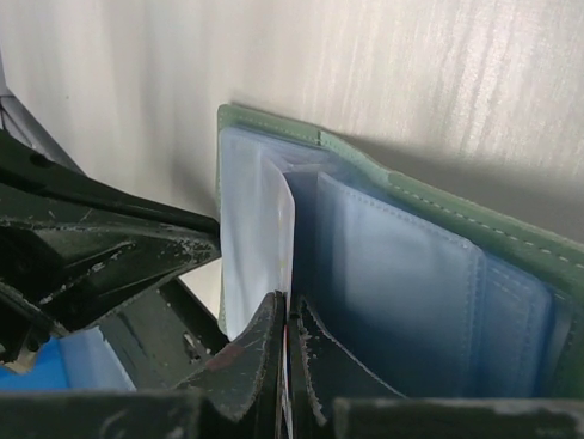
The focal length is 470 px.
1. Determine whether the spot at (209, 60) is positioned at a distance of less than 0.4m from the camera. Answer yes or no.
yes
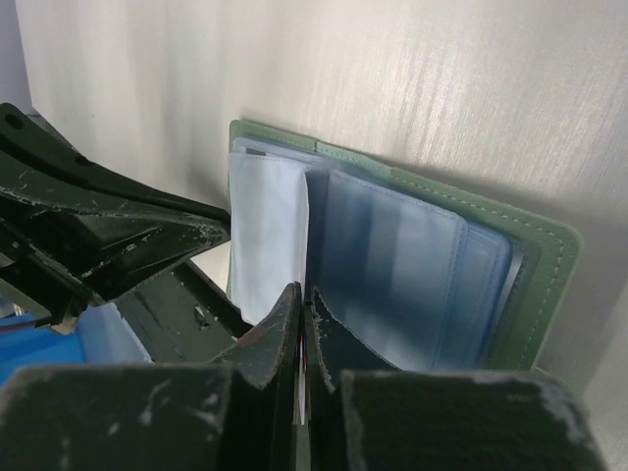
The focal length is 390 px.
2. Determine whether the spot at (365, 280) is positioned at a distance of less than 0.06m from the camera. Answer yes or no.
no
